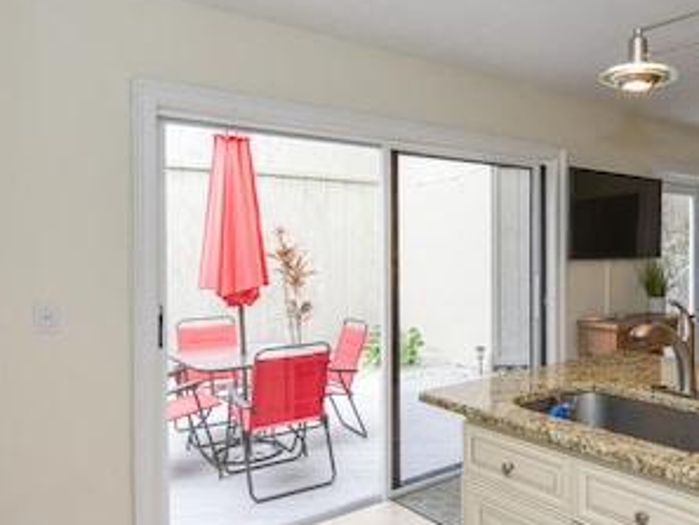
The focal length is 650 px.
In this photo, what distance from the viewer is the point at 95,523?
9.08 ft

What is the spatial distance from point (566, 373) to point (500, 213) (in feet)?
6.70

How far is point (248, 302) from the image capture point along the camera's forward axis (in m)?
4.70

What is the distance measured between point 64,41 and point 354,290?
4.37m

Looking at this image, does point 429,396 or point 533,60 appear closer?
point 429,396

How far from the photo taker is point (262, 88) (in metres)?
3.10

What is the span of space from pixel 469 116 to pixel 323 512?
7.52 ft

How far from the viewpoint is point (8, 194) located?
2.66 meters

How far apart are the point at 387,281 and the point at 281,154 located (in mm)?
3350

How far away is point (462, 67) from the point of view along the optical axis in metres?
3.63

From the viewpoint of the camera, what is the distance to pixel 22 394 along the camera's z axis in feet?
8.77

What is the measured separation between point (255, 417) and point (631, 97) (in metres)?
3.15

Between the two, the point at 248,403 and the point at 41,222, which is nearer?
the point at 41,222

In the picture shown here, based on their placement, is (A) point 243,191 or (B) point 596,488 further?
(A) point 243,191

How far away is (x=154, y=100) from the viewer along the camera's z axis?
9.42 feet

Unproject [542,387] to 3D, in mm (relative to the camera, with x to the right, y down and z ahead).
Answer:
(621, 401, 1991)

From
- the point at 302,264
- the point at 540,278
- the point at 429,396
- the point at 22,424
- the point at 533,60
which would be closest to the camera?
the point at 429,396

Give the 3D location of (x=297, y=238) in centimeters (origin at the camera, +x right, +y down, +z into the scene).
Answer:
(-42, -21, 658)

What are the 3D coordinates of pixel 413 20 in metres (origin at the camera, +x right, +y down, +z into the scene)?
(0.31, -1.07, 2.97)

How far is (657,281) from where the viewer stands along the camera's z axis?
4478mm

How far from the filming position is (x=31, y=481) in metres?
2.67

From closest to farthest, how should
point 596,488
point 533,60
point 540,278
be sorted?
point 596,488, point 533,60, point 540,278

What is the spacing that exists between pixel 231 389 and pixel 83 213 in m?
1.70
